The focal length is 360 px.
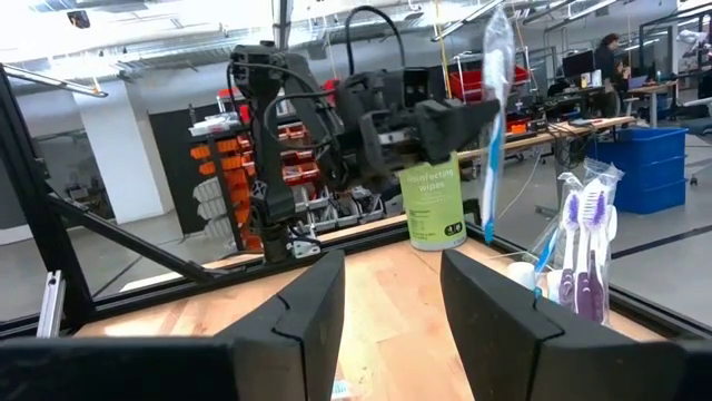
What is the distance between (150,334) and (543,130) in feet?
9.153

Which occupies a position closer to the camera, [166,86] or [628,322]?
[628,322]

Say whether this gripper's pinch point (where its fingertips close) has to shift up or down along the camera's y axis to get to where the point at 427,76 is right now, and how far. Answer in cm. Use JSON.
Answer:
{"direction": "up", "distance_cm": 16.3}

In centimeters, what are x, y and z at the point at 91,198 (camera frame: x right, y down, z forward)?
(-376.3, -4.8, 505.8)

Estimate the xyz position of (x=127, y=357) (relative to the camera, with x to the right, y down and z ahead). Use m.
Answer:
(-0.023, 0.015, 0.035)

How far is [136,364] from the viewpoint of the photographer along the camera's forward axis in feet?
0.116

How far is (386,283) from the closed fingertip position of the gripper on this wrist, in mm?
474

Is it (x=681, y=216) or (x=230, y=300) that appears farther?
(x=681, y=216)

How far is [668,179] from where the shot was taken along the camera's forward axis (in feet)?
9.074

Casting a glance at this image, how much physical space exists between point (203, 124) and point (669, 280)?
299.1 cm

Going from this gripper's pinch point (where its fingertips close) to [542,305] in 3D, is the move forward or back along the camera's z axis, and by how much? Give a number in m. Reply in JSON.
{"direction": "back", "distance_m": 0.040}

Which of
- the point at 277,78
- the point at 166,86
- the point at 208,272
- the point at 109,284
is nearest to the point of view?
the point at 277,78

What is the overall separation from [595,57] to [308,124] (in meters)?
4.998

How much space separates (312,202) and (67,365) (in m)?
2.280

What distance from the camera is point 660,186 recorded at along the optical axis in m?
2.761

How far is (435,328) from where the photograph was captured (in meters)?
0.429

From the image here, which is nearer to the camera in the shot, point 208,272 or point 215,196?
point 208,272

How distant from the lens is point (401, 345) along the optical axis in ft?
1.341

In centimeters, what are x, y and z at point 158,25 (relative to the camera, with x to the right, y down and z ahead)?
(-229.6, -204.2, 412.2)

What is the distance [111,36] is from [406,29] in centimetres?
369.4

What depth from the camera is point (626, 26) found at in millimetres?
4772

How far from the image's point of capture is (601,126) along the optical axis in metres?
2.570

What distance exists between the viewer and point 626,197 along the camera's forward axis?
2851 mm

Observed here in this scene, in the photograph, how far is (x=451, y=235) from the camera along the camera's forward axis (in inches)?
25.51

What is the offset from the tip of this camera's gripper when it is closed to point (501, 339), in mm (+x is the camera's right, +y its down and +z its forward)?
(18, 8, -39)

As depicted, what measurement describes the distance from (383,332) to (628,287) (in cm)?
202.1

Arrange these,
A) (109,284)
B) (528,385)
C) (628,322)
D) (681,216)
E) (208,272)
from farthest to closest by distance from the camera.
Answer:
(109,284), (681,216), (208,272), (628,322), (528,385)
